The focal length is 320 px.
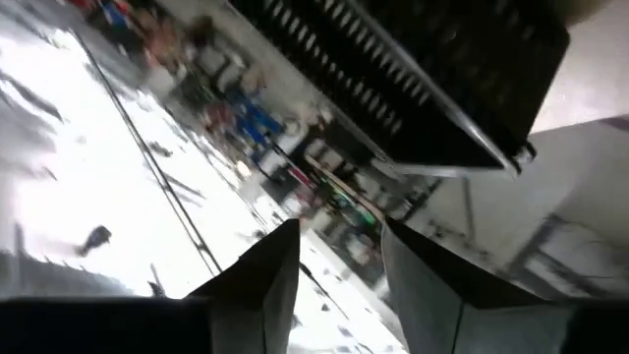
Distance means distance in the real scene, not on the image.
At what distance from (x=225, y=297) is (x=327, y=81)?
5.92 inches

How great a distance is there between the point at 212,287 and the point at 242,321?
0.020 meters

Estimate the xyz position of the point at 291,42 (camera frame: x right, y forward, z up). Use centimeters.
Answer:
(-1.4, 17.6, 7.6)

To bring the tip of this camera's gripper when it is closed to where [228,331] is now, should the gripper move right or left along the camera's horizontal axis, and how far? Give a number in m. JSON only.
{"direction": "left", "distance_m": 0.021}

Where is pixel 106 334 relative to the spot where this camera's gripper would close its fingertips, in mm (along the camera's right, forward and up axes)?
(-33, -76, 2)

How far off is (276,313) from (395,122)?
151mm

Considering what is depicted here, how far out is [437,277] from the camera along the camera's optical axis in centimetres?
6.6

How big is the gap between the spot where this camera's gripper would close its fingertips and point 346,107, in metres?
0.102

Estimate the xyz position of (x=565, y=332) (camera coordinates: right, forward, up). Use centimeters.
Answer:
(3.0, 3.8, -1.8)

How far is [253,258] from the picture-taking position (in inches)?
2.90

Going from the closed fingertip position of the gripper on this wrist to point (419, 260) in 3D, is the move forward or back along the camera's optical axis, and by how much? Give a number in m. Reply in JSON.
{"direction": "back", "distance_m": 0.035}

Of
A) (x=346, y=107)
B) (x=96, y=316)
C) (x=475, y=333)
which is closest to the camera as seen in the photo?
(x=96, y=316)

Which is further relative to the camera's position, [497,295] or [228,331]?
[497,295]

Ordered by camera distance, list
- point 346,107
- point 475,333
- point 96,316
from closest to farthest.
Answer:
point 96,316, point 475,333, point 346,107

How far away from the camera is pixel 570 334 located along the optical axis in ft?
0.122

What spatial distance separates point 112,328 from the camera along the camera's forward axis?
1.33 inches

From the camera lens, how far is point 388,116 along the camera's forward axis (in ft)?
0.628

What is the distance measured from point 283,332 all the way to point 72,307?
51mm

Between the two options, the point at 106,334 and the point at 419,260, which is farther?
the point at 419,260

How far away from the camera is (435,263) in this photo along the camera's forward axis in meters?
0.072

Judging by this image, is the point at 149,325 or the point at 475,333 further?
the point at 475,333

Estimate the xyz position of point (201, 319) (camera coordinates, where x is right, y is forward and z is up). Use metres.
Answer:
(-0.012, 0.034, -0.015)

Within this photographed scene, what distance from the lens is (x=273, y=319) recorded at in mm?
64

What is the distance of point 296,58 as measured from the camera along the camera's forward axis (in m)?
0.179

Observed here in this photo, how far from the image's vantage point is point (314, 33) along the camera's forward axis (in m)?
0.175

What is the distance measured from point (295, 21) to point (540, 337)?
6.85 inches
